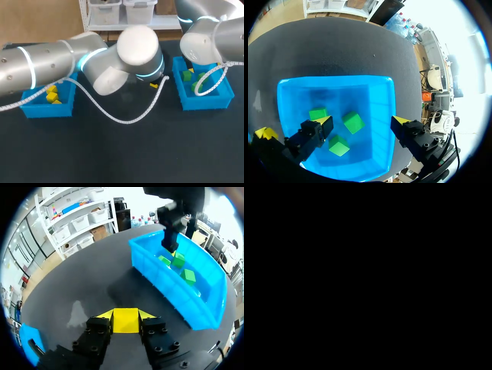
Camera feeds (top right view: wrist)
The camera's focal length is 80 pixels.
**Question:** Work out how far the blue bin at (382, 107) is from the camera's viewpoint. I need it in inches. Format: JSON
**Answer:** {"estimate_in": 5.3}

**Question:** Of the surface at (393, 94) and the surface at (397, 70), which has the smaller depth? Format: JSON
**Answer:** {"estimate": "surface at (393, 94)"}

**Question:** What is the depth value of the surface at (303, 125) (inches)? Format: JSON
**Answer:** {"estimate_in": 2.2}

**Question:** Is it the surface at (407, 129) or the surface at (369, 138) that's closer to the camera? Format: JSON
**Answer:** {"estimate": "surface at (407, 129)"}

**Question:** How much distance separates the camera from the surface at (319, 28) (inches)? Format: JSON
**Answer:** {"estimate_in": 5.6}

